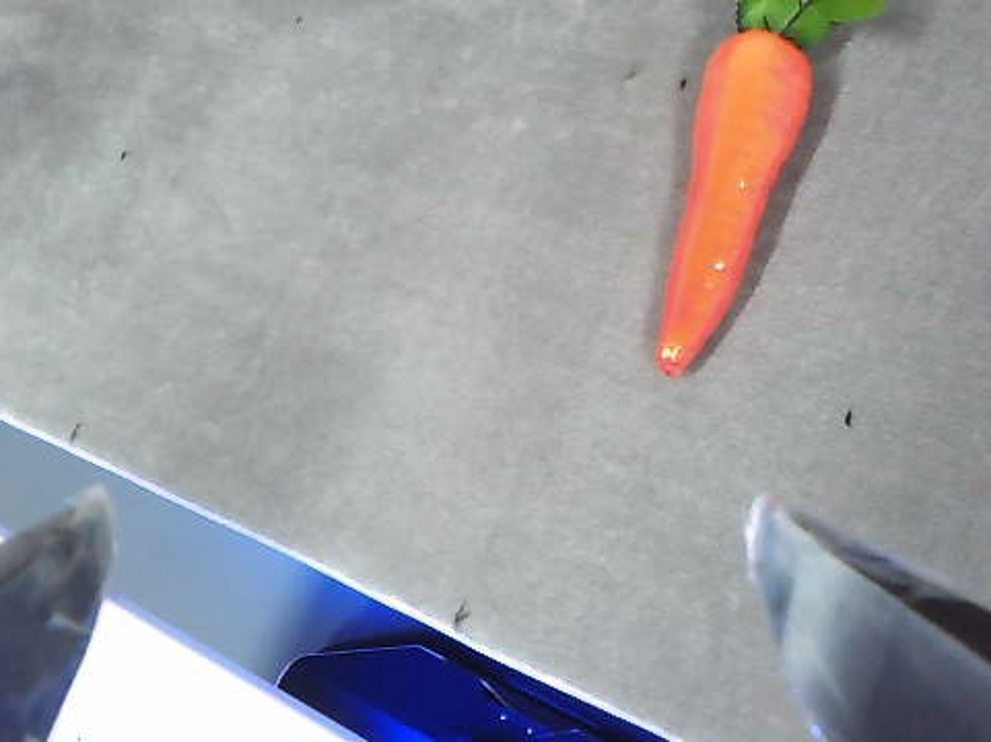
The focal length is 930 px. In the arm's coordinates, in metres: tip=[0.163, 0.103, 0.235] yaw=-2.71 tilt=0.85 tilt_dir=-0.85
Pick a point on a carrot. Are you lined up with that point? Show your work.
Carrot: pixel (755, 99)
Where the gripper would land if it went straight down: (630, 678)
Error right in the image ≈ 0.069 m
Error up in the image ≈ 0.204 m
Image right, in the arm's axes = (cos(yaw), sin(yaw)) = (cos(-2.71), sin(-2.71)) = (-0.908, -0.418)
Image up, in the arm's axes = (-sin(yaw), cos(yaw)) = (0.418, -0.908)
Move = error right * image right + error up * image up = 0.069 * (-0.908, -0.418) + 0.204 * (0.418, -0.908) = (0.023, -0.214) m
New position = tip + move = (0.163, 0.103) + (0.023, -0.214) = (0.186, -0.111) m
Distance to move = sqrt(0.023^2 + (-0.214)^2) = 0.215 m
Lined up (within 0.02 m)? 0.215 >= 0.02, so no
